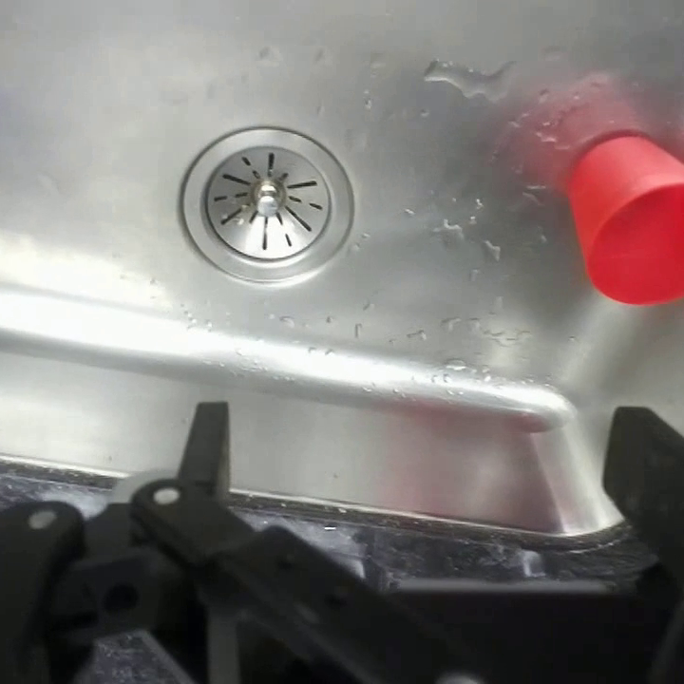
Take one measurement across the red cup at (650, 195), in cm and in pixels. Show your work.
Actual size ≈ 10.0 cm
Opposite edges: (634, 136), (678, 299)
Apparent size = √((678 - 634)² + (299 - 136)²) = 169 px
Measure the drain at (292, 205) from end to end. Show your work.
Actual size ≈ 10.9 cm
Opposite edges: (183, 205), (351, 205)
Apparent size = 351 - 183 = 168 px
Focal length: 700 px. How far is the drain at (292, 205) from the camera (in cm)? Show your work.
Distance from the camera = focal length · actual size / apparent size = 700 · 10.9 / 168 = 45.4 cm
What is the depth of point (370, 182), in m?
0.439
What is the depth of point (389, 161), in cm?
42.9
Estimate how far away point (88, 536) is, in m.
0.110
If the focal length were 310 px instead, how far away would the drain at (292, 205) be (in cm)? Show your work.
Distance from the camera = focal length · actual size / apparent size = 310 · 10.9 / 168 = 20.1 cm
